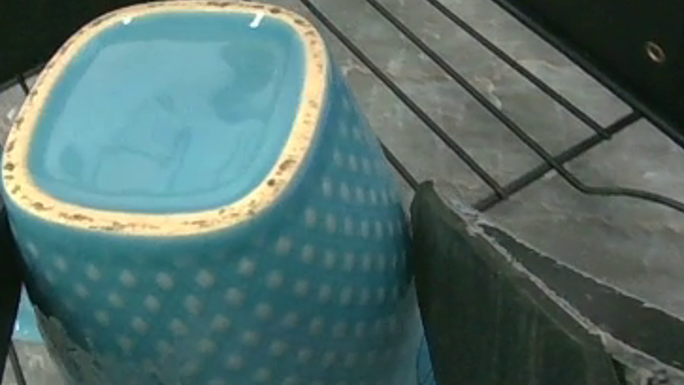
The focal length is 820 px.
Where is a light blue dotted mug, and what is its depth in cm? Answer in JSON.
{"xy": [210, 223], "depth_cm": 10.5}
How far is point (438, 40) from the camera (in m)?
0.295
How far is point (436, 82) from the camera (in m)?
0.285
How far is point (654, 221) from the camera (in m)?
0.233
